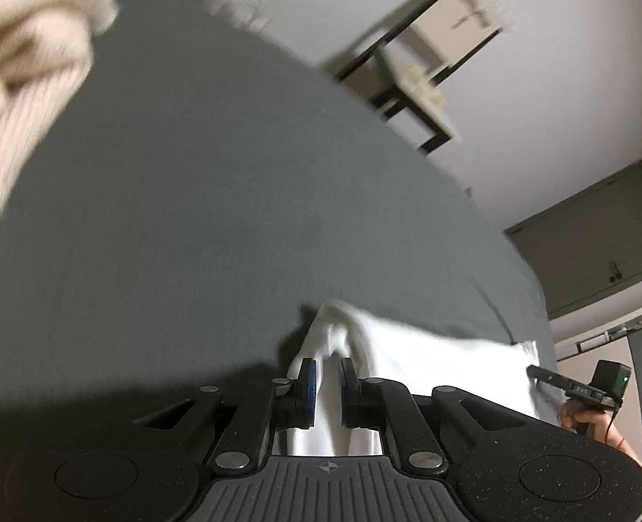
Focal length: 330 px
Prompt: What is the distance between the spot at [196, 270] and the spot at [206, 368], measured point to point, in inches?
Response: 1.6

Prompt: Say the depth of the spot at [75, 120]. Report lengths in inches.
Response: 4.5

Prompt: the spot at [455, 32] further than 100 inches from cam
Return a boolean.
Response: False

Prompt: Farther one, the spot at [345, 461] or the spot at [448, 79]?
Response: spot at [448, 79]

Prompt: Which is nearest the camera out of the spot at [206, 368] and the spot at [377, 51]?
Response: spot at [206, 368]

Prompt: What's the distance between the spot at [345, 461] and the spot at [377, 51], in inches?
Response: 52.7

Prompt: Depth reading at the spot at [196, 270], in inches?
Response: 5.3

Prompt: What's the spatial distance between the spot at [455, 32] and the spot at [448, 79], in inches?
Response: 11.7

